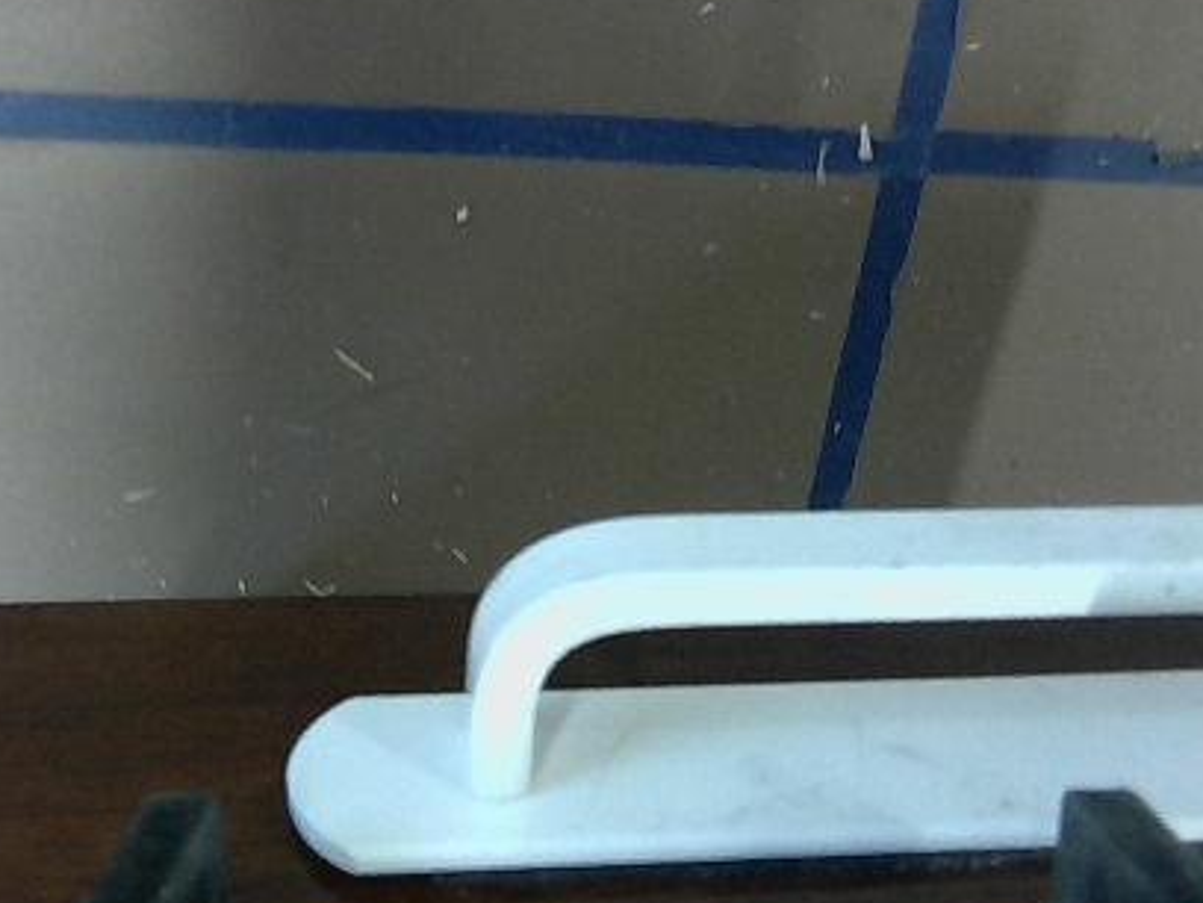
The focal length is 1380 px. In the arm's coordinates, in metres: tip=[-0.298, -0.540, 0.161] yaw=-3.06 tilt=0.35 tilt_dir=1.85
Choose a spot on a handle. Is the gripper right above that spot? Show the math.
Handle: pixel (894, 565)
Where the gripper would land: (551, 257)
Gap right in the picture ≈ 0.030 m
Gap up in the picture ≈ 0.025 m (measured parallel to the ground, though from here the point appears below the landing spot)
Picture right, in the arm's axes = (cos(yaw), sin(yaw)) = (cos(-3.06), sin(-3.06)) = (-0.997, -0.082)
Picture up, in the arm's axes = (-sin(yaw), cos(yaw)) = (0.082, -0.997)
Move = gap right × picture right + gap up × picture up = 0.030 × (-0.997, -0.082) + 0.025 × (0.082, -0.997) = (-0.028, -0.027) m
Goal = tip + move = (-0.298, -0.540) + (-0.028, -0.027) = (-0.326, -0.567) m
Distance to move = √((-0.028)² + (-0.027)²) = 0.039 m
Lined up (within 0.02 m)? 0.039 ≥ 0.02, so no
